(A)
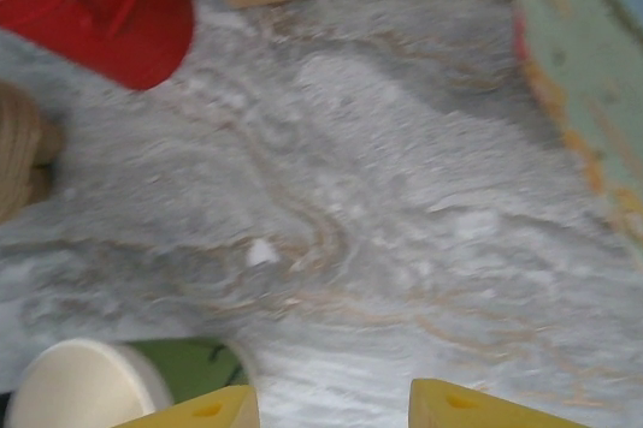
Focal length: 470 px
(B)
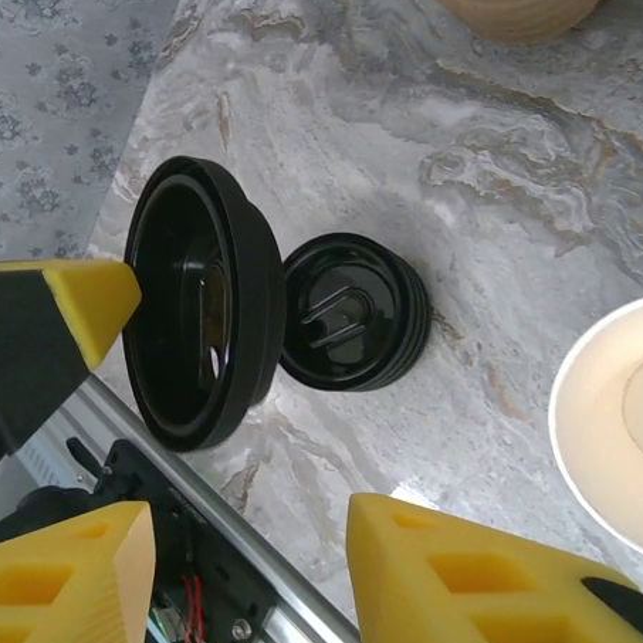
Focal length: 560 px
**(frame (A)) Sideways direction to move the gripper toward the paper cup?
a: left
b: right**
a

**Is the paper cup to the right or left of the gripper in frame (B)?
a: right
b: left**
a

